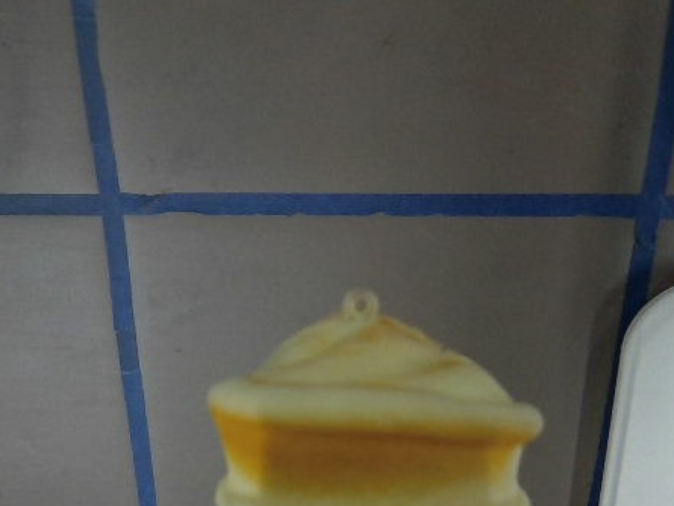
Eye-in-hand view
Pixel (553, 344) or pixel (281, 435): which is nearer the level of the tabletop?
pixel (553, 344)
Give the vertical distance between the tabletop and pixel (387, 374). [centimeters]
17
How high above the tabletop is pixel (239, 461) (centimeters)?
19
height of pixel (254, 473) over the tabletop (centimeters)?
19
